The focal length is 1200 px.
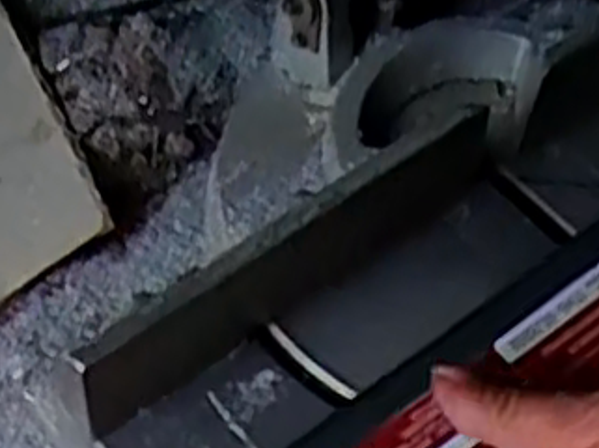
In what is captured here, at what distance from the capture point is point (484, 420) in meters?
0.428

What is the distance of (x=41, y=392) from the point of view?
59.9cm

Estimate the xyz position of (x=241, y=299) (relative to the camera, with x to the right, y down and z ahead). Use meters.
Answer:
(-0.026, 0.034, 0.542)

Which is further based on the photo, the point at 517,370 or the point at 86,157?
the point at 86,157

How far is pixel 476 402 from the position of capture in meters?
0.431

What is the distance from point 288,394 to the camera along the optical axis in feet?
1.750

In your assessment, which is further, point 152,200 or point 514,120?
point 152,200

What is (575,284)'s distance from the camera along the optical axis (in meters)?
0.494

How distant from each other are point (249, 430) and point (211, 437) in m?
0.017

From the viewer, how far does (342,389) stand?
1.772ft

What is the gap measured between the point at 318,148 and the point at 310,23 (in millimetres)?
62

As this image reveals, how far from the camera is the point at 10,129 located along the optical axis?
2.222 ft

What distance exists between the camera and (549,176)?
2.006ft

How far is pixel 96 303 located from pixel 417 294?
177mm

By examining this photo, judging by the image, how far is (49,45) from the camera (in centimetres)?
71.6

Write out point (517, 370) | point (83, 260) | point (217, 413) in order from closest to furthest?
point (517, 370) < point (217, 413) < point (83, 260)

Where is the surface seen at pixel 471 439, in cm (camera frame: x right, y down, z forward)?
(6.1, 7.7, 43.9)

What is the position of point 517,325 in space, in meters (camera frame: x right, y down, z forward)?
(0.085, 0.040, 0.481)

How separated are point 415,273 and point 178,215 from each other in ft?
0.507

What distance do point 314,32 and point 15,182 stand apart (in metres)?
0.189

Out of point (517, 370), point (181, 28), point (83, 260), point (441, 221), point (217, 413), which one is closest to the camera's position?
point (517, 370)

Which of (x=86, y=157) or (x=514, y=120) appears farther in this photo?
(x=86, y=157)
